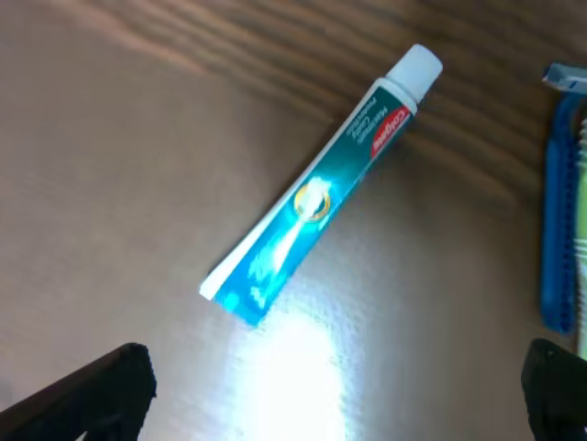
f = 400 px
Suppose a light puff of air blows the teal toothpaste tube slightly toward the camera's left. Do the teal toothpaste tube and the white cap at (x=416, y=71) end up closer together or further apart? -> further apart
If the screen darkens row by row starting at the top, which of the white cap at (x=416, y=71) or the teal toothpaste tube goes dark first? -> the white cap
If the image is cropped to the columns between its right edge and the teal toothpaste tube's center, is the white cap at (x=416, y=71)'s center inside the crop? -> yes
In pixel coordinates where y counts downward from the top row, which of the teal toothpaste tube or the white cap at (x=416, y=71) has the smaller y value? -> the white cap
